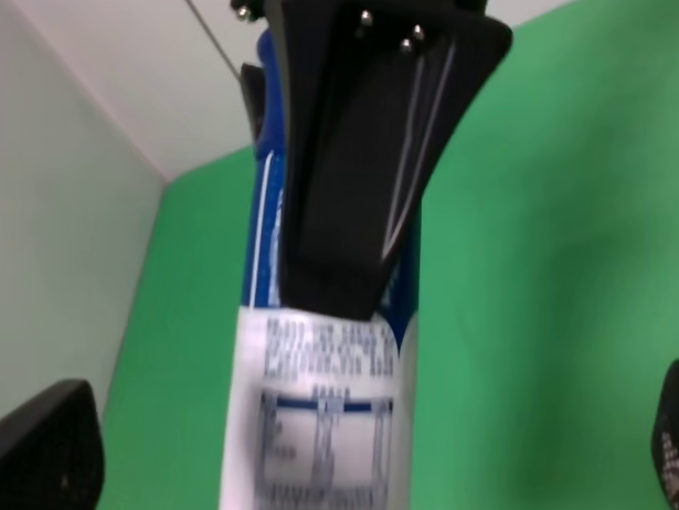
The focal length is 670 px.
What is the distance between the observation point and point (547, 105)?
546mm

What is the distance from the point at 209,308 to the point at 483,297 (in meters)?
0.252

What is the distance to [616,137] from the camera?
49.0 centimetres

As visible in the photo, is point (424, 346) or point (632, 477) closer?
point (632, 477)

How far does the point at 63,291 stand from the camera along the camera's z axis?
0.622 meters

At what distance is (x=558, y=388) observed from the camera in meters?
0.396

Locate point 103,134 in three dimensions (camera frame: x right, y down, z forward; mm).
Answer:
(-249, -128, 714)

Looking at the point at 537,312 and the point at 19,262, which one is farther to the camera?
the point at 19,262

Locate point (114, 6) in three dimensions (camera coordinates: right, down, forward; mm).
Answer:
(-215, -238, 648)

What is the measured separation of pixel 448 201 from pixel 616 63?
0.567 ft

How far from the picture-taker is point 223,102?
718 millimetres

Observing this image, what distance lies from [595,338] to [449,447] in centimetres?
10.9

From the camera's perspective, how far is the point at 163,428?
1.731 feet

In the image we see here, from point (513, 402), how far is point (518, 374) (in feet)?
0.060

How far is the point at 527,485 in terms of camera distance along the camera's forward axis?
0.370 metres

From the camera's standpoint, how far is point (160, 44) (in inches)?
26.48

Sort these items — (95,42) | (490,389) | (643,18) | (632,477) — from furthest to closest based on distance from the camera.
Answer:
(95,42) → (643,18) → (490,389) → (632,477)

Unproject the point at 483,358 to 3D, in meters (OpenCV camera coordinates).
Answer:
(0.091, 0.066, 0.429)

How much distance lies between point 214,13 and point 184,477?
419 mm

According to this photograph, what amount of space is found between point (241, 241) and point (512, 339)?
0.296 meters

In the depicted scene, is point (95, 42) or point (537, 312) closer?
point (537, 312)

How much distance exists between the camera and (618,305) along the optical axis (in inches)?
16.11

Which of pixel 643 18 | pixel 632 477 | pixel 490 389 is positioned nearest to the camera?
pixel 632 477
